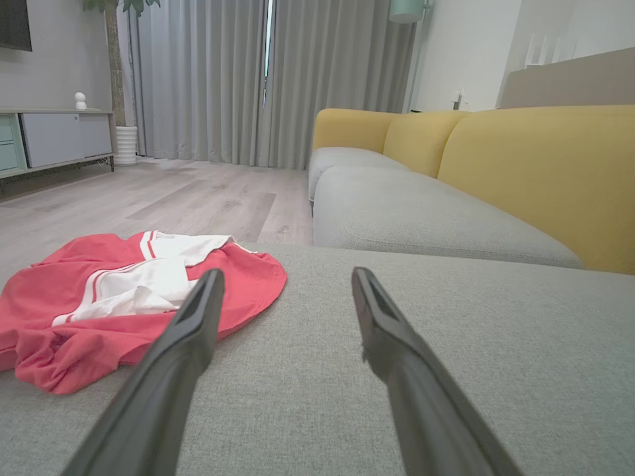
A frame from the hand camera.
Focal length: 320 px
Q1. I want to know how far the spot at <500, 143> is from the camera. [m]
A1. 1.226 m or so.

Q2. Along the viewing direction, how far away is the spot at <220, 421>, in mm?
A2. The camera is 200 mm from the spot at <220, 421>.

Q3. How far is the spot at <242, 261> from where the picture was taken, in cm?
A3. It's roughly 38.6 cm from the lens.

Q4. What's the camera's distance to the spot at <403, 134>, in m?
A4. The spot at <403, 134> sits about 2.338 m away.

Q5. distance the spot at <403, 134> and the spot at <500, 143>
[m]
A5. It's about 1.176 m.

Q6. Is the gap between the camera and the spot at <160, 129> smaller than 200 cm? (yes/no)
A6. No.

